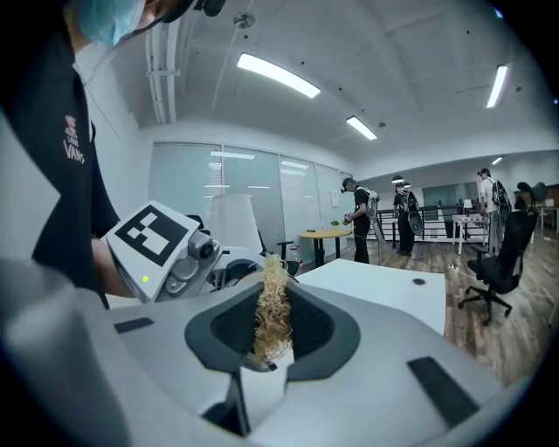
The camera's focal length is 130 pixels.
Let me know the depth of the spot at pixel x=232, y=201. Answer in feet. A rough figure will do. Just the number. 1
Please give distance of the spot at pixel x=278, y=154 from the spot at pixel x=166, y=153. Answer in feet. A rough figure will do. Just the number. 7
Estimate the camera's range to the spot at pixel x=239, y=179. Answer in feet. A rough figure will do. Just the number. 7
